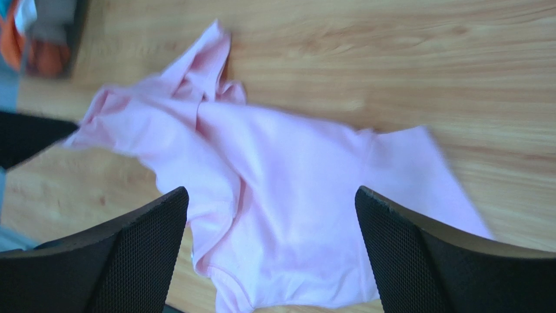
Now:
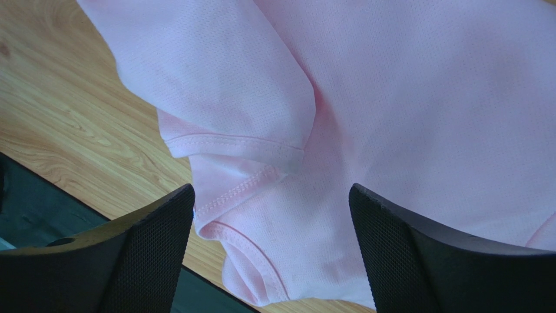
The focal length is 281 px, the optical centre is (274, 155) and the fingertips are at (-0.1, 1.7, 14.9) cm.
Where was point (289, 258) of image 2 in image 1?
[248, 277]
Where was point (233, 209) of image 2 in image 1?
[213, 249]
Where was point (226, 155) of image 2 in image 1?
[205, 214]
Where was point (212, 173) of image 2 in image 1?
[201, 233]
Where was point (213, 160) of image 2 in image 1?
[201, 221]
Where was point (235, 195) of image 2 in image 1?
[212, 241]
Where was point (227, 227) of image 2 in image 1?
[213, 267]
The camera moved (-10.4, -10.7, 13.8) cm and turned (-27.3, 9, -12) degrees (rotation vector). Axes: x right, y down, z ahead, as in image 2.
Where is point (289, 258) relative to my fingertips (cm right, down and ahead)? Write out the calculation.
Match in image 1: (248, 277)
Lens distortion: small
Without the rotation = (248, 277) rotated by (27.3, -9, 12) degrees = (196, 126)
Disparity in y = 126 - 258 = -132 px
Pixels from centre = 126 - 155 = -29 px
Depth = (focal length * move down - pixels from centre * move ahead) / disparity = (281 * (-10.7) - (-29) * 13.8) / (-132) = (-3006.7 - (-400.2)) / (-132) = -2606.5 / (-132) = 19.7 cm
Right of the camera = (x - centre x) * depth / focal length = (289 - 274) * 19.7 / 281 = 1.1 cm
Down from the camera = (y - centre y) * depth / focal length = (258 - 155) * 19.7 / 281 = 7.2 cm
Offset = (right, down, depth) - fingertips = (1.1, 7.2, 19.7) - (-0.1, 1.7, 14.9) = (1.2, 5.5, 4.8) cm
If I closed now, would that point be between the fingertips? no
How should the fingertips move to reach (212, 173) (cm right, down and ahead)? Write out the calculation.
Match in image 1: (201, 233)
Lens distortion: small
Without the rotation = (201, 233) rotated by (27.3, -9, 12) degrees = (150, 75)
Disparity in y = 75 - 173 = -98 px
Pixels from centre = 75 - 155 = -80 px
Depth = (focal length * move down - pixels from centre * move ahead) / disparity = (281 * (-10.7) - (-80) * 13.8) / (-98) = (-3006.7 - (-1104)) / (-98) = -1902.7 / (-98) = 19.4 cm
Right of the camera = (x - centre x) * depth / focal length = (212 - 274) * 19.4 / 281 = -4.3 cm
Down from the camera = (y - centre y) * depth / focal length = (173 - 155) * 19.4 / 281 = 1.2 cm
Offset = (right, down, depth) - fingertips = (-4.3, 1.2, 19.4) - (-0.1, 1.7, 14.9) = (-4.2, -0.5, 4.5) cm
If I closed now, would that point be between the fingertips? no
